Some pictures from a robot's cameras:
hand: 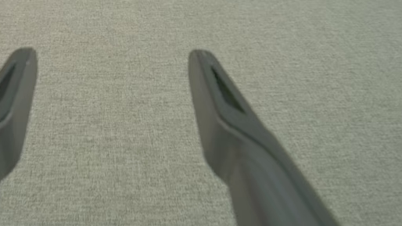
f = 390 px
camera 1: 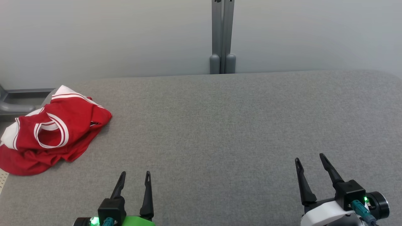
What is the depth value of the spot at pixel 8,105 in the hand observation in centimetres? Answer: 7.6 cm
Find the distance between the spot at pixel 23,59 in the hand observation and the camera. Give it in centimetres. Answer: 8.9 cm
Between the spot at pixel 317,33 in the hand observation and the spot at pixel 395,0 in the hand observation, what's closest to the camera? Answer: the spot at pixel 317,33 in the hand observation
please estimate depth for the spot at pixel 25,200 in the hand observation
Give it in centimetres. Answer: 20.3 cm
